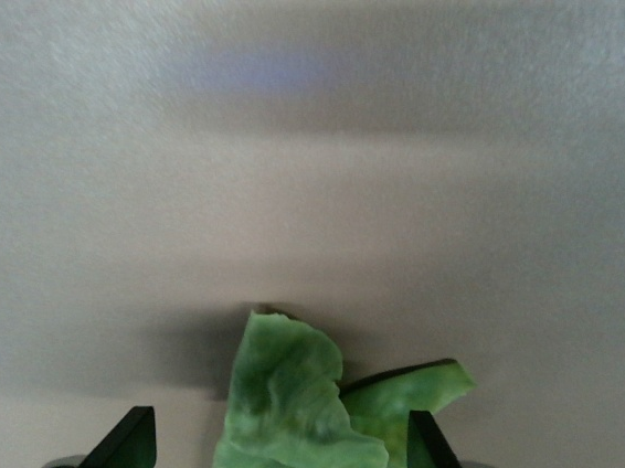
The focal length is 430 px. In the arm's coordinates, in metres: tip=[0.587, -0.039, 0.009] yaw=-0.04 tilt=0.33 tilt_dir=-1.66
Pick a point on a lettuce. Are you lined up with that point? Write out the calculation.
Lettuce: at (295, 431)
Where the gripper would land: (282, 431)
Offset right in the image ≈ 0.006 m
Offset up in the image ≈ 0.008 m
Image right, in the arm's axes = (cos(yaw), sin(yaw)) = (cos(-0.04), sin(-0.04)) = (0.999, -0.040)
Image up, in the arm's axes = (-sin(yaw), cos(yaw)) = (0.040, 0.999)
Move = offset right * image right + offset up * image up = 0.006 * (0.999, -0.040) + 0.008 * (0.040, 0.999) = (0.006, 0.008) m
New position = tip + move = (0.587, -0.039) + (0.006, 0.008) = (0.593, -0.031) m
Distance to move = sqrt(0.006^2 + 0.008^2) = 0.010 m
Lined up (within 0.02 m)? 0.010 < 0.02, so yes
